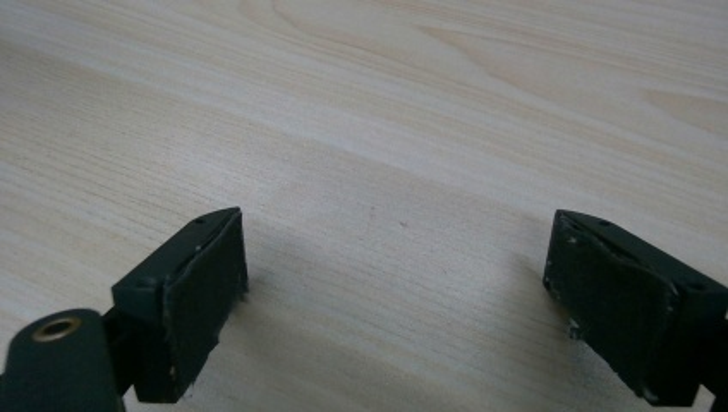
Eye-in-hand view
Input: Answer this for the image: the surface at column 658, row 199 closer to the camera than the surface at column 354, row 47? Return JSON.
Output: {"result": true}
Input: Depth estimate for the surface at column 418, row 54, please. Report lengths in meters. Return JSON.
Output: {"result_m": 0.147}
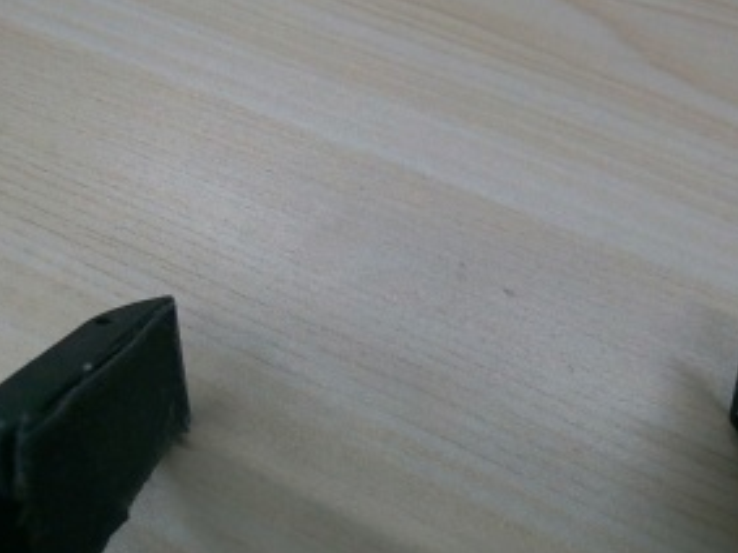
Input: Answer this for the image: the surface at column 76, row 509 closer to the camera than the surface at column 692, row 76? Return JSON.
Output: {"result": true}
Input: Depth estimate for the surface at column 29, row 376, please. Report lengths in meters. Return JSON.
Output: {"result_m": 0.064}
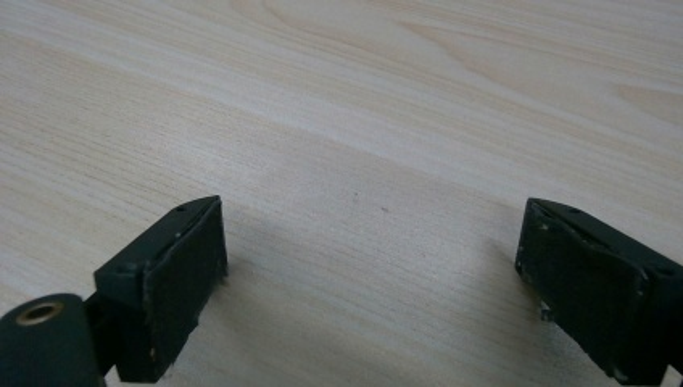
Input: Answer this for the image: the surface at column 550, row 165 closer to the camera than the surface at column 131, row 282? Return JSON.
Output: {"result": false}
Input: Depth estimate for the surface at column 60, row 194, please. Report lengths in meters. Return JSON.
Output: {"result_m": 0.113}
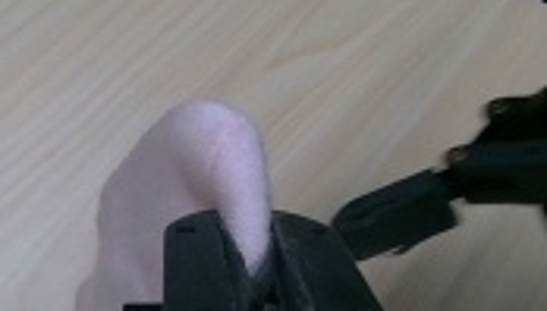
Input: Answer this for the image: the surface at column 152, row 23 closer to the camera than the surface at column 39, row 164? Return JSON.
Output: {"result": false}
Input: Depth estimate for the surface at column 92, row 215, please. Report lengths in meters. Return JSON.
Output: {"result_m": 0.269}
